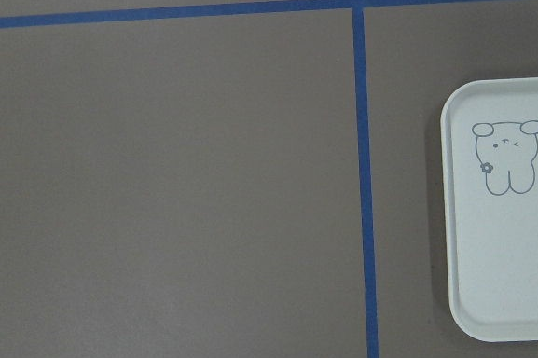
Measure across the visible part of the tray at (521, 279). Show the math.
Actual size ≈ 22.1 cm
Opposite edges: (518, 78), (518, 340)
Apparent size = 340 − 78 = 262 px
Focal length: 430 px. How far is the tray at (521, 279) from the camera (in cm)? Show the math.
Distance = focal length × actual size / apparent size = 430 × 22.1 / 262 = 36.3 cm
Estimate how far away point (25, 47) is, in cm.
38.8
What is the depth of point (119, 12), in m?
0.384
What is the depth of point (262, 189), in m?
0.379
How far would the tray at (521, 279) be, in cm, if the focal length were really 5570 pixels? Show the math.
Distance = focal length × actual size / apparent size = 5570 × 22.1 / 262 = 469.8 cm
